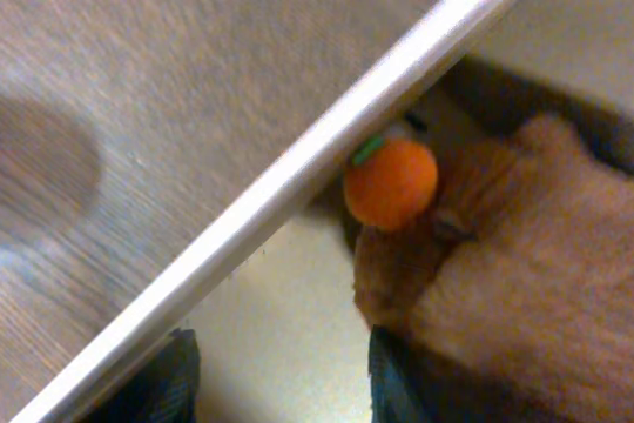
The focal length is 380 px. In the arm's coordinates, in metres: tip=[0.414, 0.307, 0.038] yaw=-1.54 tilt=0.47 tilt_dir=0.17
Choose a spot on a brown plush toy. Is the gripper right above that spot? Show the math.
Brown plush toy: at (544, 341)
Spot straight below the gripper: (283, 302)
Offset right in the picture ≈ 0.063 m
Offset up in the picture ≈ 0.005 m, ignoring height (the point only appears below the landing spot because of the viewpoint)
Picture right, in the arm's axes = (cos(yaw), sin(yaw)) = (cos(-1.54), sin(-1.54)) = (0.031, -1.000)
Picture up, in the arm's axes = (-sin(yaw), cos(yaw)) = (1.000, 0.031)
Move = offset right × picture right + offset up × picture up = 0.063 × (0.031, -1.000) + 0.005 × (1.000, 0.031) = (0.007, -0.063) m
New position = tip + move = (0.414, 0.307) + (0.007, -0.063) = (0.421, 0.244) m
Distance to move = √(0.007² + (-0.063)²) = 0.063 m
Lined up (within 0.02 m)? 0.063 ≥ 0.02, so no
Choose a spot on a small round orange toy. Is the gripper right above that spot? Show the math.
Small round orange toy: at (372, 193)
Spot straight below the gripper: (283, 302)
Offset right in the picture ≈ 0.029 m
Offset up in the picture ≈ 0.041 m
Picture right, in the arm's axes = (cos(yaw), sin(yaw)) = (cos(-1.54), sin(-1.54)) = (0.031, -1.000)
Picture up, in the arm's axes = (-sin(yaw), cos(yaw)) = (1.000, 0.031)
Move = offset right × picture right + offset up × picture up = 0.029 × (0.031, -1.000) + 0.041 × (1.000, 0.031) = (0.042, -0.028) m
New position = tip + move = (0.414, 0.307) + (0.042, -0.028) = (0.456, 0.279) m
Distance to move = √(0.042² + (-0.028)²) = 0.050 m
Lined up (within 0.02 m)? 0.050 ≥ 0.02, so no
